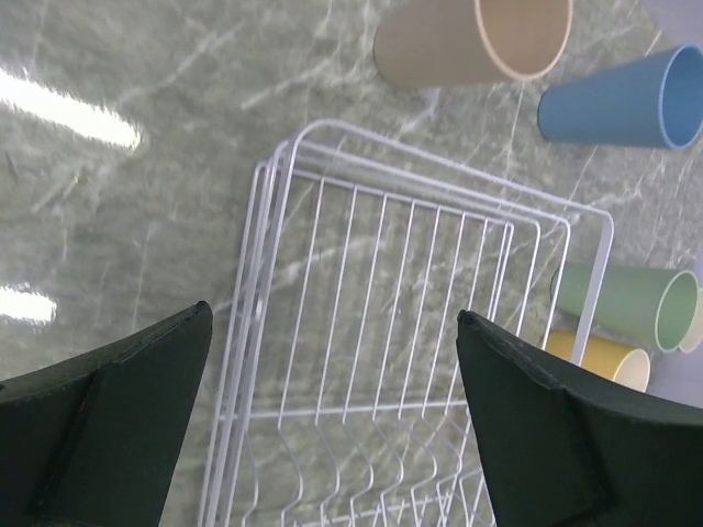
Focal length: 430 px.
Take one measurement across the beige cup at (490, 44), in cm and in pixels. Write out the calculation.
Physical size ≈ 14.2 cm
Edge pixels: (374, 44), (565, 44)
Size in pixels = 565 - 374 = 191 px
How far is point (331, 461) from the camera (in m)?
0.409
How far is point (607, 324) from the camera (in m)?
0.491
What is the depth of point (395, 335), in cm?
42.1
